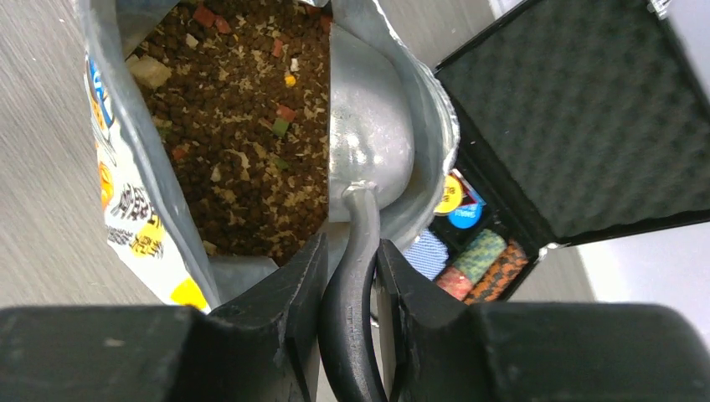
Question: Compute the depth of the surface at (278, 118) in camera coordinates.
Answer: Maybe 30.4 cm.

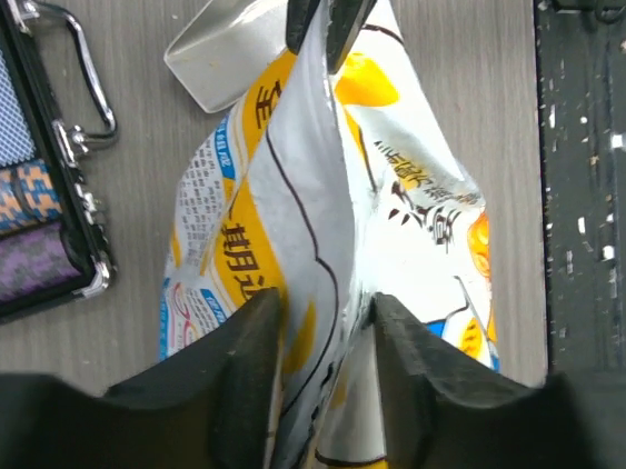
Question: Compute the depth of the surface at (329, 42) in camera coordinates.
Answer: Maybe 11.9 cm.

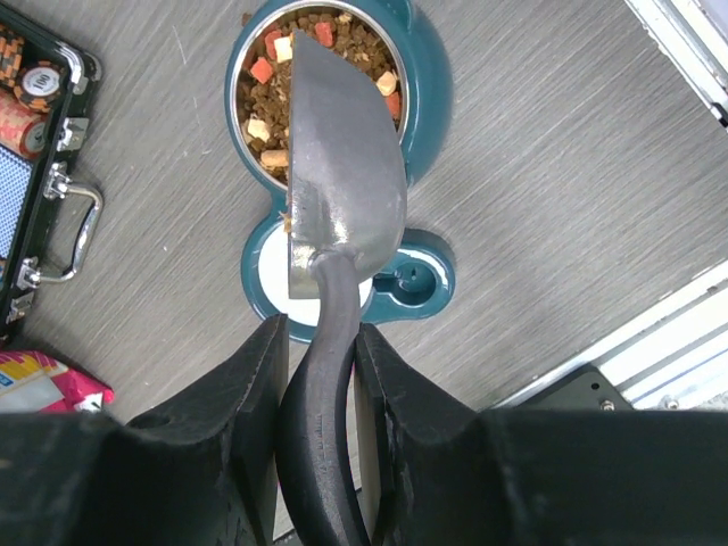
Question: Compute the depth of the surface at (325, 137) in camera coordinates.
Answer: Maybe 15.1 cm.

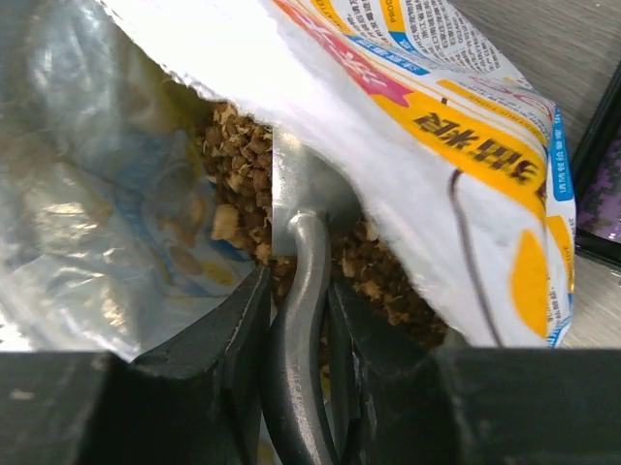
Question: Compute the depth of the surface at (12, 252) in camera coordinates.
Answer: Maybe 13.1 cm.

